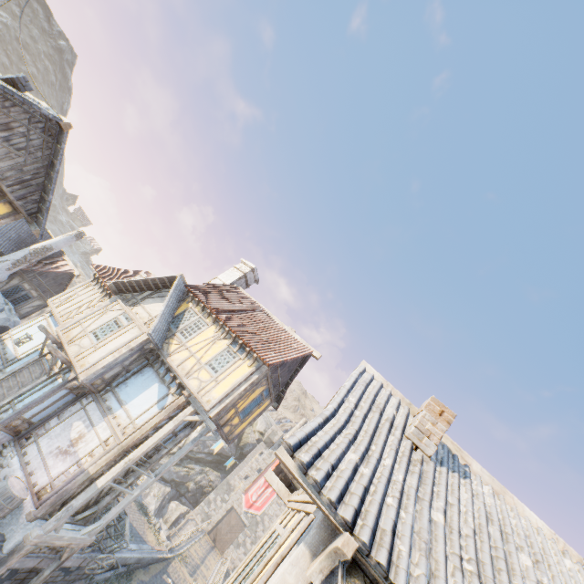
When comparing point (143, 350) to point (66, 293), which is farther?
point (66, 293)

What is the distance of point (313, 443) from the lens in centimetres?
387

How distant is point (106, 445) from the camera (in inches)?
446

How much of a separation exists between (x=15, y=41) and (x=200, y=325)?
362 ft

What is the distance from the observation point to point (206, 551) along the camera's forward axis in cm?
3041

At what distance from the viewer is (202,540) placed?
31734 mm

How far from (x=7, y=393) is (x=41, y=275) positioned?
574 inches

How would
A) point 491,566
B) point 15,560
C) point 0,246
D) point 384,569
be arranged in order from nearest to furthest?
point 384,569
point 491,566
point 15,560
point 0,246

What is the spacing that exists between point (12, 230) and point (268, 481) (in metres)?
25.9

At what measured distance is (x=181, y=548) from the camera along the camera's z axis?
23.8 metres

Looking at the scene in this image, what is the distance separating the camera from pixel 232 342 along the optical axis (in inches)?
537

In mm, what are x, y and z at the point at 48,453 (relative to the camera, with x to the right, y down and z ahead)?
(-9317, 6171, 11188)

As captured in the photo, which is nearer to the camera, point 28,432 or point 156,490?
point 28,432

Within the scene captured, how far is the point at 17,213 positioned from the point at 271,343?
38.8 feet

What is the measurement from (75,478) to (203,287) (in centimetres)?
951

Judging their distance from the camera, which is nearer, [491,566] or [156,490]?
[491,566]

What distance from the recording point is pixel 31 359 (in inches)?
509

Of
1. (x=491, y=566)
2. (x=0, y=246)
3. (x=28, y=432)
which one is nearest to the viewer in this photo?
(x=491, y=566)

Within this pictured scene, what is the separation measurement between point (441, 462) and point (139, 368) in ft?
41.9

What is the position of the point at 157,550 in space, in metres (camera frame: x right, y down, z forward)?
(-8.98, 17.26, 19.48)

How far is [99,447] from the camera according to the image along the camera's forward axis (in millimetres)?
11297

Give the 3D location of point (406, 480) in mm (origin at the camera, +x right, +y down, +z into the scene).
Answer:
(1748, 2876, 4457)

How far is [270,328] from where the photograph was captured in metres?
16.0
